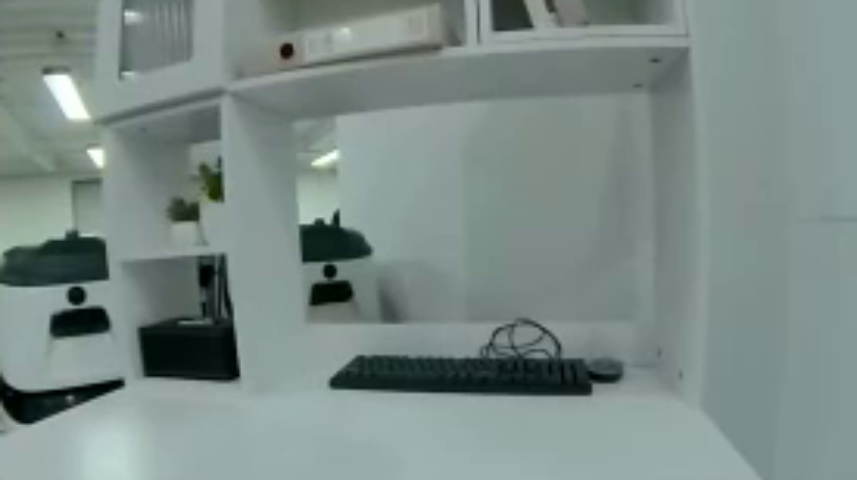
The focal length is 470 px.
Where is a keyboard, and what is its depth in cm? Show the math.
Pixel: (384, 375)
Edges: (338, 373), (590, 378)
Span in pixels = √((590 − 338)² + (378 − 373)²) = 252 px
Real span ≈ 41.4 cm
Distance from the camera = focal length × real span / span in pixels = 470 × 41.4 / 252 = 77.2 cm
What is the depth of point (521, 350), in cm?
85.9
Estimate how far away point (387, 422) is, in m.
0.619
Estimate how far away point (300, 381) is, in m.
0.794
